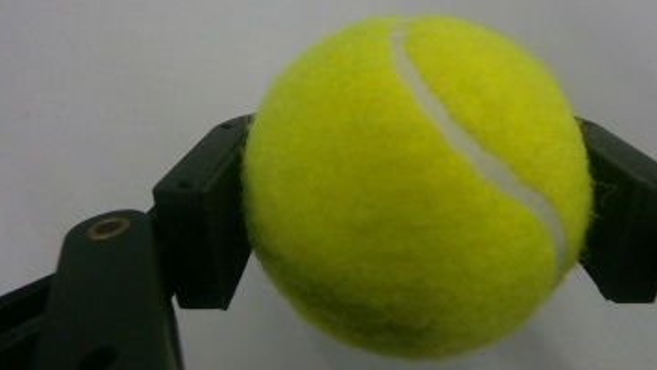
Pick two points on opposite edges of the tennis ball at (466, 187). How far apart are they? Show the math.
Actual size ~ 6.4 cm
Edge pixels: (245, 187), (591, 187)
Size in the image = 591 - 245 = 346 px
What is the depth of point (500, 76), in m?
0.07
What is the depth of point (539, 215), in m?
0.07
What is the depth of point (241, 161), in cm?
8.4
